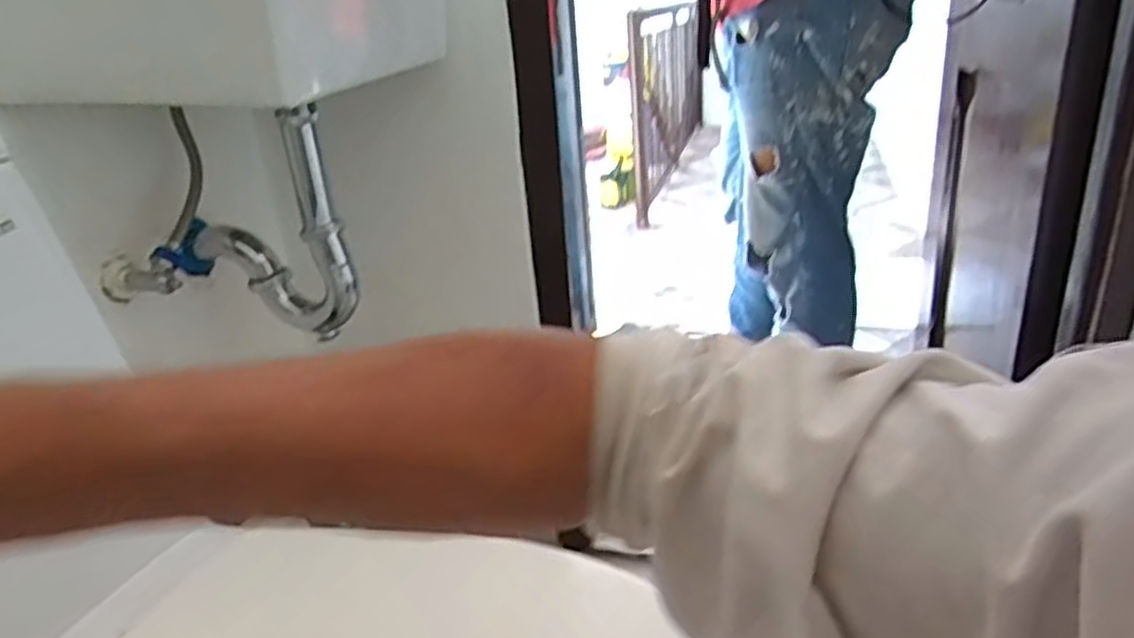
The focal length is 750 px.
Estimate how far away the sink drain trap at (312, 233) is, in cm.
81.1
